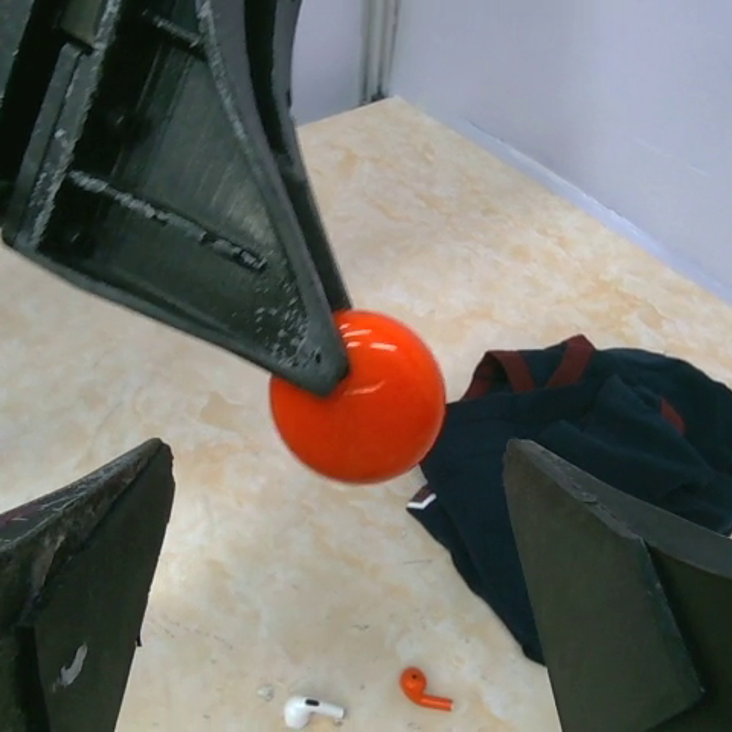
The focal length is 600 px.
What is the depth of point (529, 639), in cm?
34.1
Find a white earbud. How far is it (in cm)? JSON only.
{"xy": [301, 708], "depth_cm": 32.2}
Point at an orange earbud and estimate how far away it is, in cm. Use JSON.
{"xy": [412, 679], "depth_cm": 33.9}
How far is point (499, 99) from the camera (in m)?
0.715
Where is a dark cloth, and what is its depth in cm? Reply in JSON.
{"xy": [632, 415], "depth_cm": 38.5}
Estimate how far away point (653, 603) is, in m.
0.080
